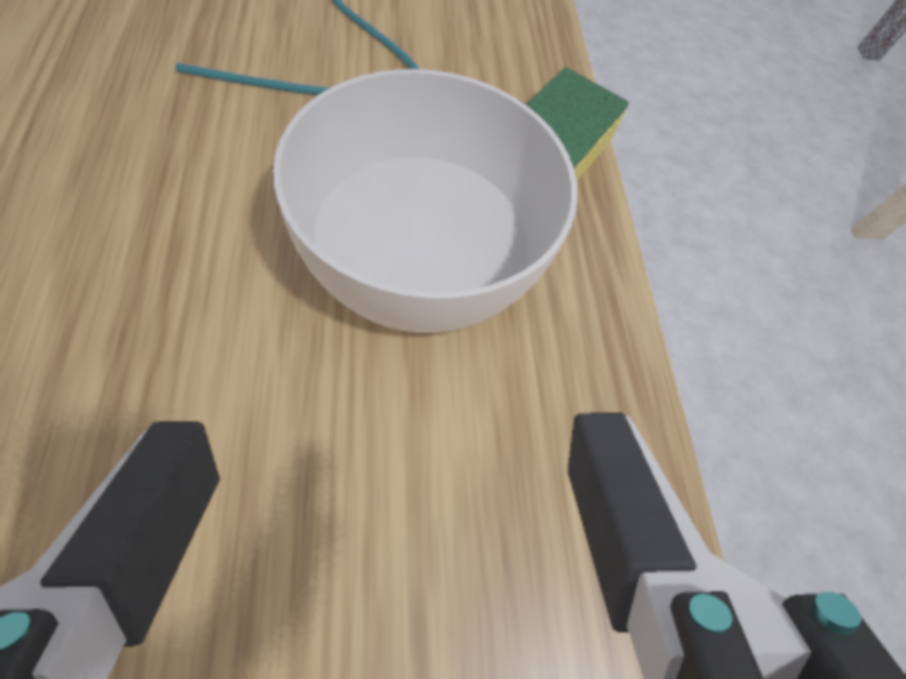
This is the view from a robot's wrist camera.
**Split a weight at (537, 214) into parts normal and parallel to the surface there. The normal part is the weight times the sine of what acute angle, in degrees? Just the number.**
18

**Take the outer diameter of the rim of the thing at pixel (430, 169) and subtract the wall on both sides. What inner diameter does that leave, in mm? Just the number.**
159

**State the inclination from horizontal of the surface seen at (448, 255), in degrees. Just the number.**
0

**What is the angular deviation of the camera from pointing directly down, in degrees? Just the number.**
28

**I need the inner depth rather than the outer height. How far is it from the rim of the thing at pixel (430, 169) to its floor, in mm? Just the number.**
57

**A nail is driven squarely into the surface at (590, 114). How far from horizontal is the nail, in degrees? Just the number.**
90

